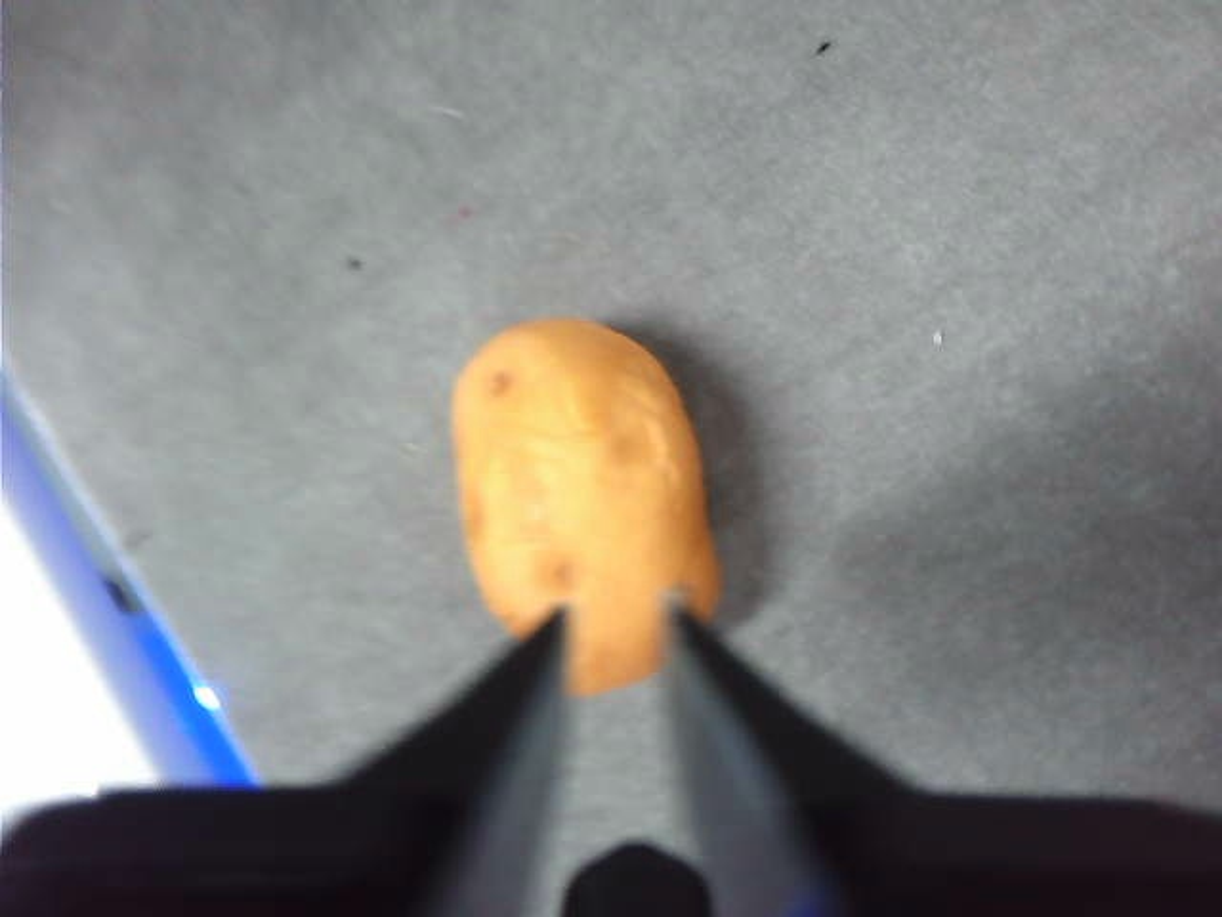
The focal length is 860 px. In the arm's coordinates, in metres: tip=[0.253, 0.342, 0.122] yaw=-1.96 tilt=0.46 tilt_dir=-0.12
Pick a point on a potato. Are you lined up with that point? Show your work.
Potato: at (575, 440)
Going straight down, the gripper lands at: (670, 577)
Offset right in the picture ≈ -0.018 m
Offset up in the picture ≈ 0.033 m
Picture right, in the arm's axes = (cos(yaw), sin(yaw)) = (cos(-1.96), sin(-1.96)) = (-0.379, -0.925)
Picture up, in the arm's axes = (-sin(yaw), cos(yaw)) = (0.925, -0.379)
Move = offset right × picture right + offset up × picture up = -0.018 × (-0.379, -0.925) + 0.033 × (0.925, -0.379) = (0.037, 0.004) m
New position = tip + move = (0.253, 0.342) + (0.037, 0.004) = (0.290, 0.346) m
Length of the move = √(0.037² + 0.004²) = 0.037 m
Lined up (within 0.02 m)? 0.037 ≥ 0.02, so no
